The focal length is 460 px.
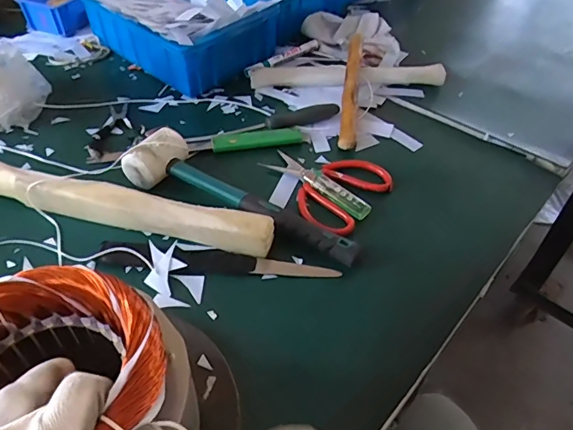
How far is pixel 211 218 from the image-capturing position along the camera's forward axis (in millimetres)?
456

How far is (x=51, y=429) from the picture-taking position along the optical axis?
0.187 m

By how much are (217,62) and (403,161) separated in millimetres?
300

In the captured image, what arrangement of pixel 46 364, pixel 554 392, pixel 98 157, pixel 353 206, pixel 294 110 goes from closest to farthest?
1. pixel 46 364
2. pixel 353 206
3. pixel 98 157
4. pixel 294 110
5. pixel 554 392

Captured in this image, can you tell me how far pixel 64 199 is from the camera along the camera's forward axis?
0.476 metres

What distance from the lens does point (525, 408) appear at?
1117mm

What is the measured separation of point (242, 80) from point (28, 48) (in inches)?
13.72

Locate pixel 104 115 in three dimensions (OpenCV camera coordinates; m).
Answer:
(-0.248, -0.136, 0.627)

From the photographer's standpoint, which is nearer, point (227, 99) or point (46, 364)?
point (46, 364)

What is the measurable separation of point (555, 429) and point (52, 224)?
117.9 cm

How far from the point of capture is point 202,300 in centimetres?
43.6

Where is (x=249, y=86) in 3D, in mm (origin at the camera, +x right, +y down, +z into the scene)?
(-56, -191, 685)

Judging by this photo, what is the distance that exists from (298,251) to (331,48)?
0.416 meters

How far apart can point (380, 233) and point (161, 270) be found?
0.230 metres

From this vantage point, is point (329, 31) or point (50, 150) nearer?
point (50, 150)

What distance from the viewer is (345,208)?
51.4 cm

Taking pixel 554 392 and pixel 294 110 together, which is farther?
pixel 554 392

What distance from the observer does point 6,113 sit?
591mm

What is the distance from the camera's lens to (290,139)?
58.5 cm

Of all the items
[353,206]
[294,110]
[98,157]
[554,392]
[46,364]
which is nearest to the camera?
[46,364]

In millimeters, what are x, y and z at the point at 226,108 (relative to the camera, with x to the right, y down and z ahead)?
(-86, -152, 654)

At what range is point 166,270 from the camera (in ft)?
1.472

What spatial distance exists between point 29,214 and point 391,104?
0.485 m
